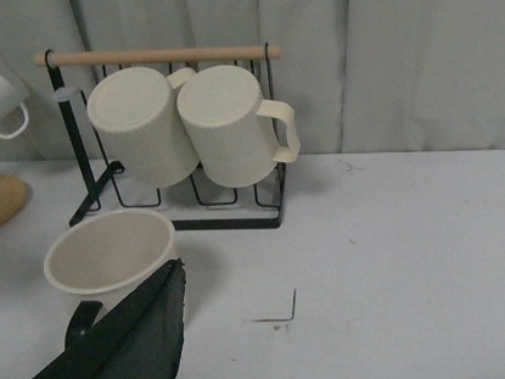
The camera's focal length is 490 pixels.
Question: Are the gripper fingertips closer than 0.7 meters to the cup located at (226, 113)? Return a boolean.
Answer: True

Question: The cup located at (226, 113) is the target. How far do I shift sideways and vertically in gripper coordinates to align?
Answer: Left 0.092 meters, down 0.110 meters

